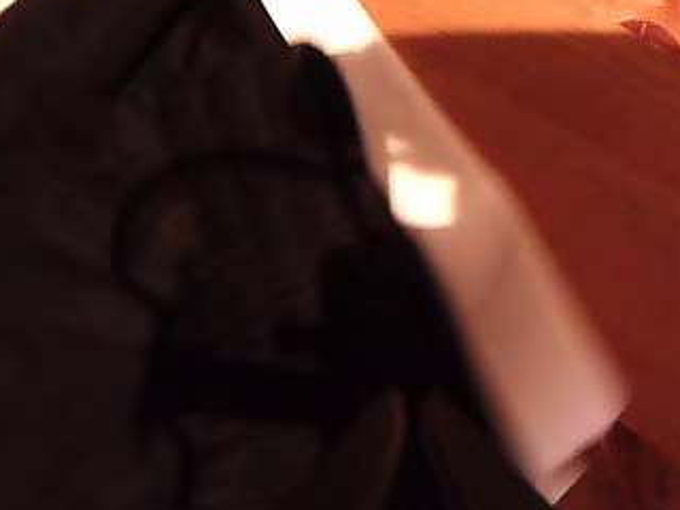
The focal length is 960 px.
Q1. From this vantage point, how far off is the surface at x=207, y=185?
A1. From the viewpoint of this photo, the surface at x=207, y=185 is 29.2 centimetres away.

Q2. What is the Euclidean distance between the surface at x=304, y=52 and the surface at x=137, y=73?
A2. A straight line from the surface at x=304, y=52 to the surface at x=137, y=73 would be 5.3 centimetres long.

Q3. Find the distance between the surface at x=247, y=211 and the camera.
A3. The camera is separated from the surface at x=247, y=211 by 28.7 centimetres.

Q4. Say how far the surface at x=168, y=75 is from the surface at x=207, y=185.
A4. distance from the surface at x=168, y=75 to the surface at x=207, y=185 is roughly 3.7 centimetres

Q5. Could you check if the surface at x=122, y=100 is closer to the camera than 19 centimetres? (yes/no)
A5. no

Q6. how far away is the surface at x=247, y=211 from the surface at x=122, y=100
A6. A straight line from the surface at x=122, y=100 to the surface at x=247, y=211 would be 5.4 centimetres long.

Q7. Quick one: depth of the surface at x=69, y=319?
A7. In camera coordinates, the surface at x=69, y=319 has a depth of 30.2 centimetres.

